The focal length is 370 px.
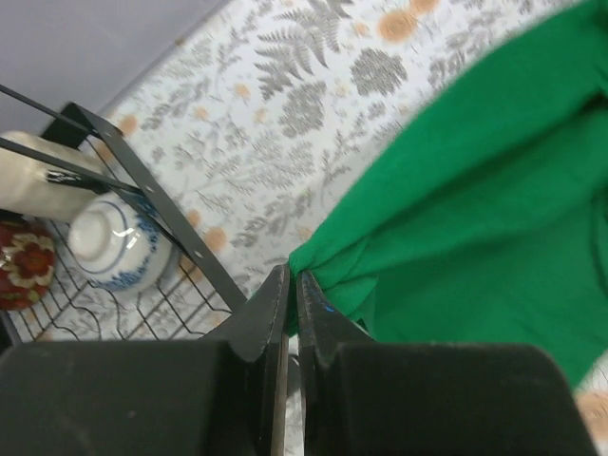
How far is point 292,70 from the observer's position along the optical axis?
0.440 metres

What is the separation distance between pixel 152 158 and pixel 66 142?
0.103 meters

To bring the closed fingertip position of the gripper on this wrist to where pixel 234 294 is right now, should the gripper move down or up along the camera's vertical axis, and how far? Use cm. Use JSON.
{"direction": "down", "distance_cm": 4.1}

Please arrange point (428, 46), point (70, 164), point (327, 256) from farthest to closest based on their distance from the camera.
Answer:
point (428, 46) → point (70, 164) → point (327, 256)

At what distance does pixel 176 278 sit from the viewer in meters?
0.410

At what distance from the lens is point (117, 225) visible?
1.220 feet

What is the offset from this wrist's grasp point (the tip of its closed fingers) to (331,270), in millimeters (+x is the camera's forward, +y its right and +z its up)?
(2, 15, 2)

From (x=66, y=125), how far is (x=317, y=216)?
314 mm

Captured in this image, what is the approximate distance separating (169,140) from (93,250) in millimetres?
171

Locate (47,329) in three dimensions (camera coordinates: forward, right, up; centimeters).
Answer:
(45.2, -30.5, -12.0)

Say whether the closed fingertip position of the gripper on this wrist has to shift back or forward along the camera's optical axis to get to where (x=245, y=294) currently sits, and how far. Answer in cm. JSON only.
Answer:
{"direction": "forward", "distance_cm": 26.0}

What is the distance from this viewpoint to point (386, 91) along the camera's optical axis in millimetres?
408

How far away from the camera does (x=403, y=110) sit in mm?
400

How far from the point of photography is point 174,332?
394 mm

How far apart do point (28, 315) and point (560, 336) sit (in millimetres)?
580

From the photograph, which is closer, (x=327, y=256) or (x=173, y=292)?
(x=327, y=256)

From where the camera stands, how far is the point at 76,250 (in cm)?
37.1

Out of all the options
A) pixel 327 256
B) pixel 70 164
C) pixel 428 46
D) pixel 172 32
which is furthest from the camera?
pixel 172 32

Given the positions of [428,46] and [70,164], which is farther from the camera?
[428,46]

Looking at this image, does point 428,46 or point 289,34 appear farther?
point 289,34

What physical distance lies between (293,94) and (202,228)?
189mm

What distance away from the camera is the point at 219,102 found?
0.457 m

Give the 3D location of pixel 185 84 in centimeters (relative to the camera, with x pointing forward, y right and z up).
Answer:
(47.3, -14.2, 18.8)

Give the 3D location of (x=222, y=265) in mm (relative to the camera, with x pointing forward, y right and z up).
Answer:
(421, -83, -38)

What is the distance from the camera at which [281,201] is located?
417mm

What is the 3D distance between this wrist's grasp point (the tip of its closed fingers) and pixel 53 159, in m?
0.247

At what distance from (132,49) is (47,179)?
20.9cm
